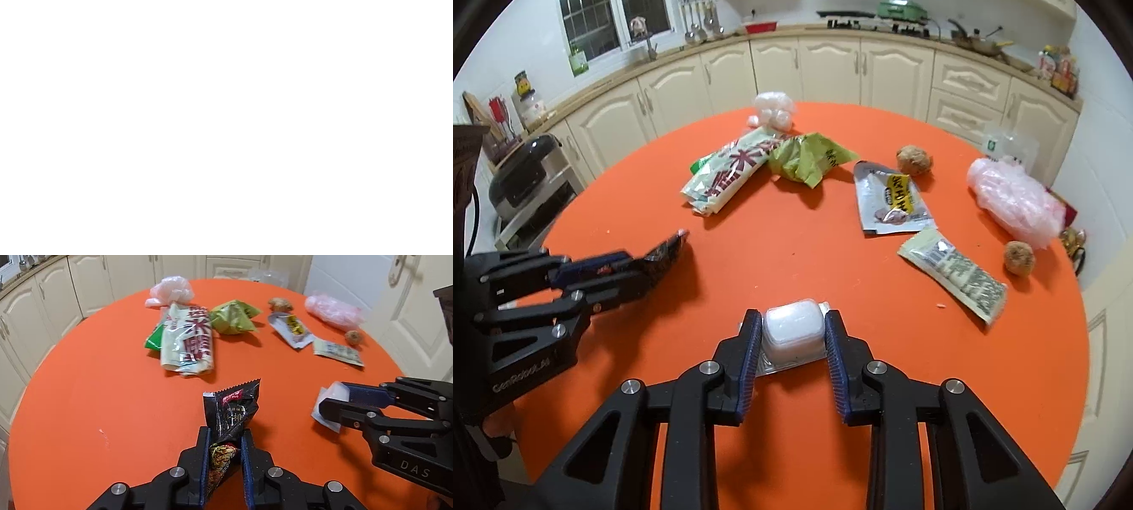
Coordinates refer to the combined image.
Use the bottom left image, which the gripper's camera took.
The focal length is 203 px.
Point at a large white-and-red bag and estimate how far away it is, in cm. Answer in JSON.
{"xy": [188, 340], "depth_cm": 22.7}
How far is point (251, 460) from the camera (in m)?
0.090
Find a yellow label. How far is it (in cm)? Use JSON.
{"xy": [292, 328], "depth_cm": 25.9}
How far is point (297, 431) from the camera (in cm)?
16.7
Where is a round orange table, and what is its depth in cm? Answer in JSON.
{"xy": [96, 400], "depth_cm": 18.3}
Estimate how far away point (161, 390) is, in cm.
19.7
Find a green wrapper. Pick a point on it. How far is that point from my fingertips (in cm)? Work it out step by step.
Where the fingertips would meet: pixel (223, 436), depth ~ 13.1 cm
Green wrapper: pixel (233, 316), depth ~ 24.4 cm
Forward = object depth - fingertip depth = 24.4 - 13.1 = 11.3 cm
Right of the fingertips ~ 1.4 cm
Down from the fingertips ~ -11.9 cm
Distance = sqrt(forward**2 + right**2 + down**2) = sqrt(11.3**2 + 1.4**2 + (-11.9)**2) = 16.5 cm
